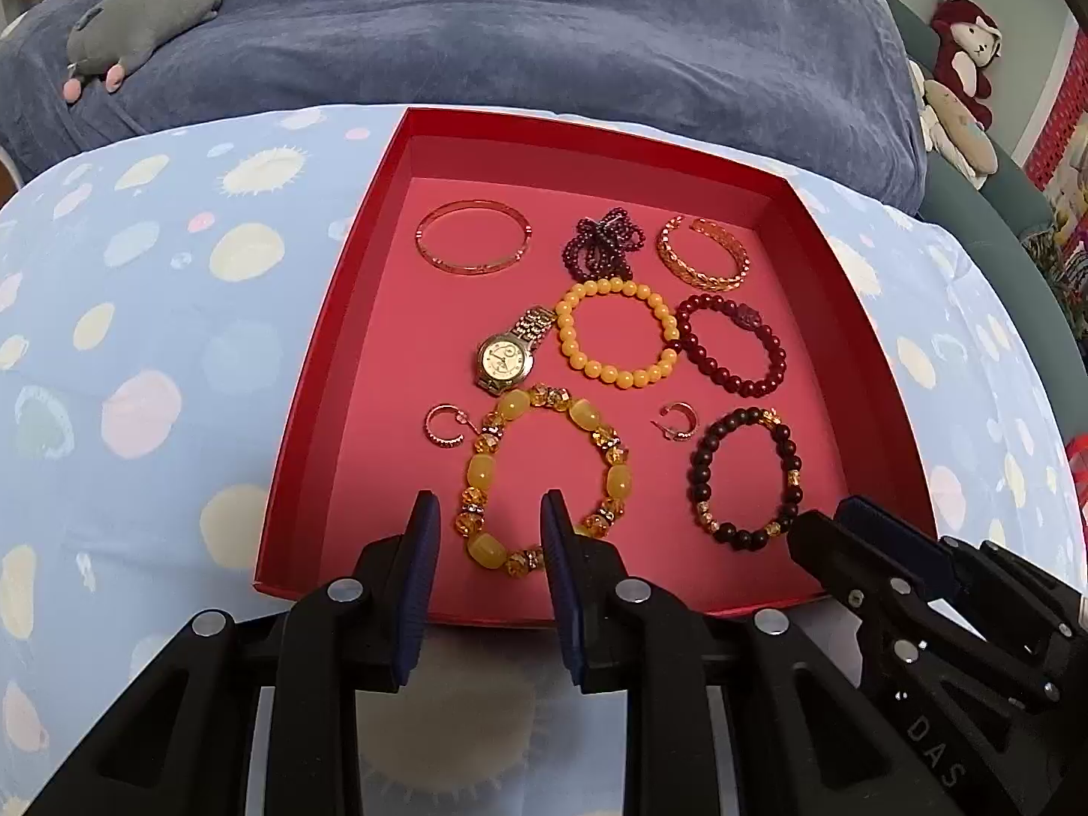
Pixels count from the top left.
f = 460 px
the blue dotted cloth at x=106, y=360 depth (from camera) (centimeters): 18.0
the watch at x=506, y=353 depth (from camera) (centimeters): 18.9
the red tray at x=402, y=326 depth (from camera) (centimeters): 20.1
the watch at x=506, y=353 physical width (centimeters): 2.0
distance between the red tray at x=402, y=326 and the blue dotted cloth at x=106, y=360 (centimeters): 16.4
